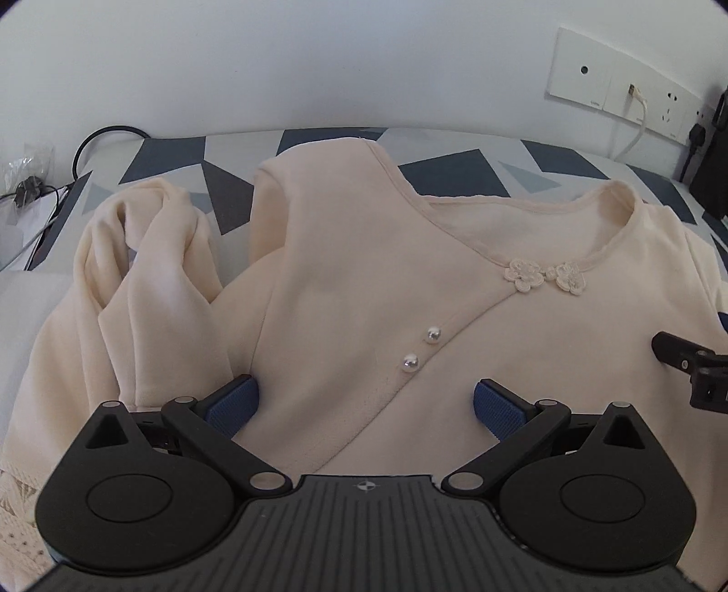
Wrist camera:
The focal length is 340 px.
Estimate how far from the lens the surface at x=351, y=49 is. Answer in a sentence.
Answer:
In this image, the depth of the surface at x=351, y=49 is roughly 26.2 centimetres.
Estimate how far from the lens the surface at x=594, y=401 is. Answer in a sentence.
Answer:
In this image, the depth of the surface at x=594, y=401 is roughly 14.7 centimetres.
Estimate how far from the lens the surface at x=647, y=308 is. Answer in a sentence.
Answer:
In this image, the depth of the surface at x=647, y=308 is roughly 18.6 centimetres.
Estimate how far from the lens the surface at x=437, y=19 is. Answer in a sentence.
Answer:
In this image, the depth of the surface at x=437, y=19 is roughly 23.8 centimetres.
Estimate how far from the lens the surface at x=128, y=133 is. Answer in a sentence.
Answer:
In this image, the depth of the surface at x=128, y=133 is roughly 29.5 centimetres.
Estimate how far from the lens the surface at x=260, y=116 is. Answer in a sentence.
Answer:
In this image, the depth of the surface at x=260, y=116 is roughly 31.2 centimetres.
